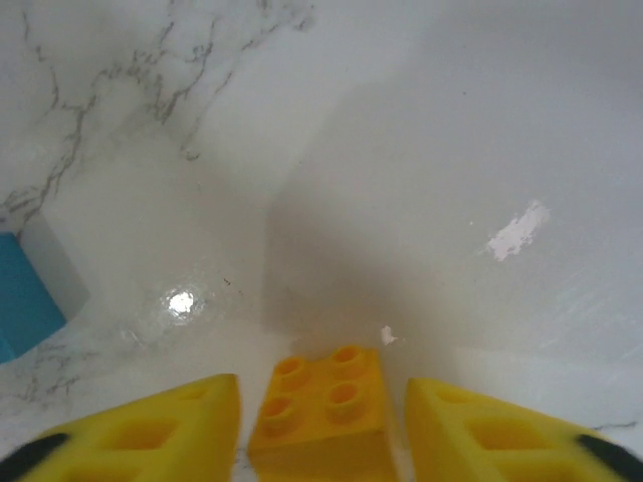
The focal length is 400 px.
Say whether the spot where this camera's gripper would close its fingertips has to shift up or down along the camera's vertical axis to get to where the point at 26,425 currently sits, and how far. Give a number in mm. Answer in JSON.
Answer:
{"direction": "down", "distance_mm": 25}

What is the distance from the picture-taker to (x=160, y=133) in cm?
10.0

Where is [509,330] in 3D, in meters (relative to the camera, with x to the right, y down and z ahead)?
(0.051, 0.024, 0.107)

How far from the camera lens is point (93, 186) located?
4.15 inches

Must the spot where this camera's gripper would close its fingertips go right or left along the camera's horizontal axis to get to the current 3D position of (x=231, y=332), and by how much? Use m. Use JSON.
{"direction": "left", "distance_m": 0.027}

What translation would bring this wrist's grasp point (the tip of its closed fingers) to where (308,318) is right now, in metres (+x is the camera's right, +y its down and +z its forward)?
(-0.004, -0.015, 0.018)

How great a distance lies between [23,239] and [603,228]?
0.156 m

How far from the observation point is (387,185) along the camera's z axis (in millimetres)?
99

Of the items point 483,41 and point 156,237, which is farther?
point 156,237

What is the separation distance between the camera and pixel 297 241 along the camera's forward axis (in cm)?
10.5

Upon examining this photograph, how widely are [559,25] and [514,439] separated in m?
0.085

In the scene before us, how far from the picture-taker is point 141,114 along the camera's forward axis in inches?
3.89

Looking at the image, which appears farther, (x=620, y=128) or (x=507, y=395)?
(x=507, y=395)

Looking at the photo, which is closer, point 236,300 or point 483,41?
point 483,41

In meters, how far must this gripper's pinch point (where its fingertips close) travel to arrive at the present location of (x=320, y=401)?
0.002

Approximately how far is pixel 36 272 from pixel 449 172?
119mm

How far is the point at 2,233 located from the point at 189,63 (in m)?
0.073

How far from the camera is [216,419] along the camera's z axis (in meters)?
0.073

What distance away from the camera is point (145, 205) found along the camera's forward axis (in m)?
0.106

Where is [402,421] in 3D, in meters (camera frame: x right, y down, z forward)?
(0.024, 0.053, 0.118)

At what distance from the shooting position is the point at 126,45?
9.4 cm

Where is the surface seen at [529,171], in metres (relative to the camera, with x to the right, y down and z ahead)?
(0.050, -0.018, 0.095)

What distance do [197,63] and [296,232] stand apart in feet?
0.156

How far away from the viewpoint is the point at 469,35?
87mm

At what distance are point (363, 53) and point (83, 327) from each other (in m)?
0.111
